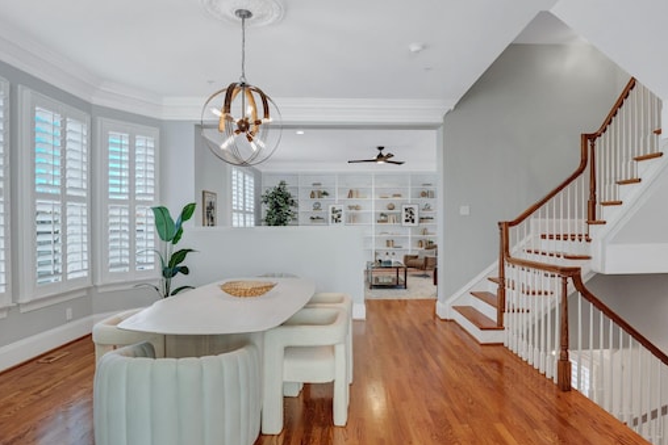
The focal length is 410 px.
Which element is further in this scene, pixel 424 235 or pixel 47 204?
pixel 424 235

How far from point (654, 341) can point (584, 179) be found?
2.04 m

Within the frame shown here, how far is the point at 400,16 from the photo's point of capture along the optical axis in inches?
119

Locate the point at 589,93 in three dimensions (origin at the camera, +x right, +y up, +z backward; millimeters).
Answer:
(3317, 1669, -5115)

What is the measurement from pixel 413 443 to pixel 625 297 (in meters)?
4.06

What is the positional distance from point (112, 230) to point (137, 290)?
2.56 ft

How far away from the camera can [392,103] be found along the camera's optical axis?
5064 millimetres

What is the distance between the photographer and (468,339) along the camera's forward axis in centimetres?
423

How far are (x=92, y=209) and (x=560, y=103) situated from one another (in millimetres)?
5728

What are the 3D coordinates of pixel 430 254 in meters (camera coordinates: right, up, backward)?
(2.27, -0.73, -9.49)

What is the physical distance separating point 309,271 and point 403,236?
238 inches

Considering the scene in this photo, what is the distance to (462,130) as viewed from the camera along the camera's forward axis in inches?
203

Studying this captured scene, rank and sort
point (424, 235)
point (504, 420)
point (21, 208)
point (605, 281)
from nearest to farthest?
point (504, 420)
point (21, 208)
point (605, 281)
point (424, 235)

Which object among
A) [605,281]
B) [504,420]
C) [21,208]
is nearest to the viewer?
[504,420]

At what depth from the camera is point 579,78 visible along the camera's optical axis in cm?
511

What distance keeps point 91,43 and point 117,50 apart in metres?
0.20

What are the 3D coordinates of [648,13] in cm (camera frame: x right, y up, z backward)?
(192, 127, -237)

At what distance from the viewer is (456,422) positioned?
97.4 inches

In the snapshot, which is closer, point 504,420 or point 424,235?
point 504,420

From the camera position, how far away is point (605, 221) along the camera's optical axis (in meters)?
3.84

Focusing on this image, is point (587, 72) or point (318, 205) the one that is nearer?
point (587, 72)

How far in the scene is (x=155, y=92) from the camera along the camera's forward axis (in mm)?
4921

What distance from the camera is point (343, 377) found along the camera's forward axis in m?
2.38
